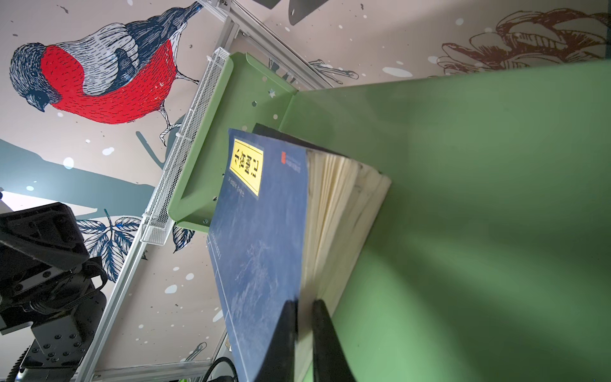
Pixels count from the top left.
<question>hand right of the yellow label at <247, 157>? (yes/no)</question>
<answer>Yes</answer>
<question>Answer farther or closer: relative to the camera, which way must the yellow label at <247, 157> move to reach the book at <300, 202>?</question>
<answer>closer</answer>
<question>In the photo, which way is away from the book at <300, 202> for the gripper, vertically speaking?</question>
<answer>down</answer>
